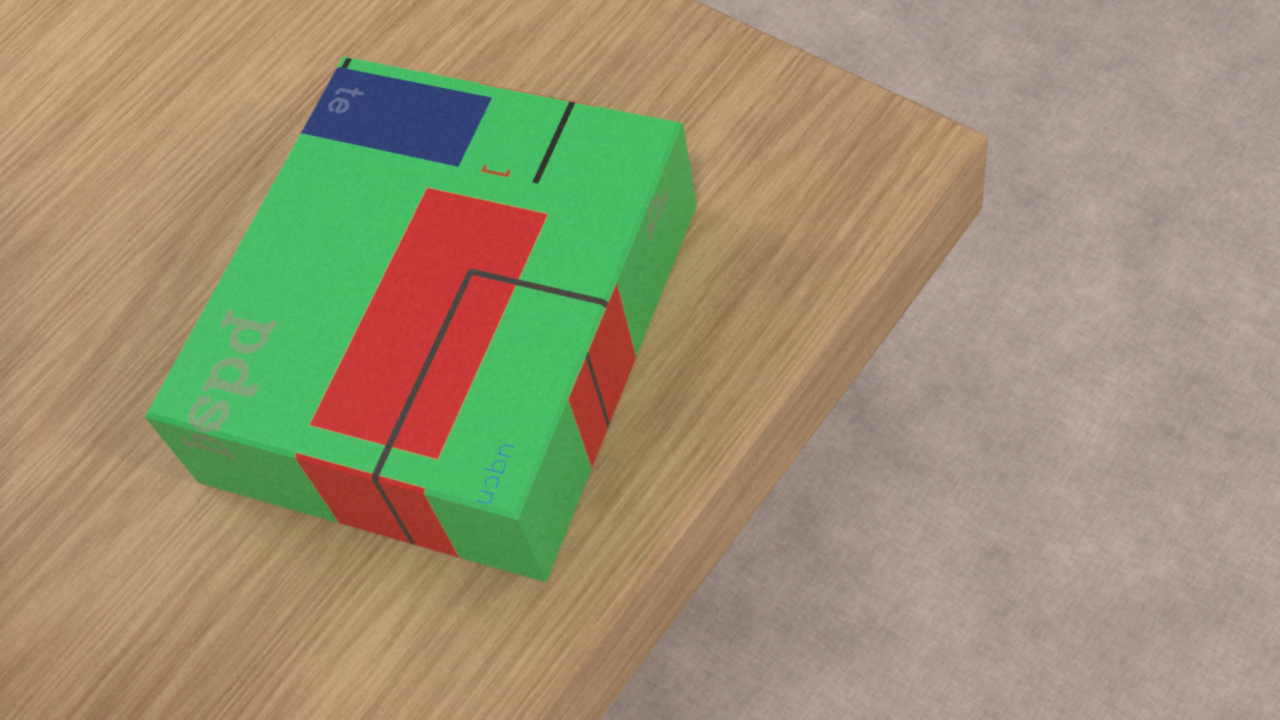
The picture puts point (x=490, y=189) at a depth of 30.5cm.
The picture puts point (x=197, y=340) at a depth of 29.6cm.
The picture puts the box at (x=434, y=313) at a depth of 29.2cm.
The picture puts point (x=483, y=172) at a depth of 30.7cm.
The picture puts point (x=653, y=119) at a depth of 30.8cm.
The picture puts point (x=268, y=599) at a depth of 29.9cm.
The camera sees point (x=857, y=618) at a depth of 125.3cm.
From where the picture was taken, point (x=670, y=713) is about 123.4cm away.
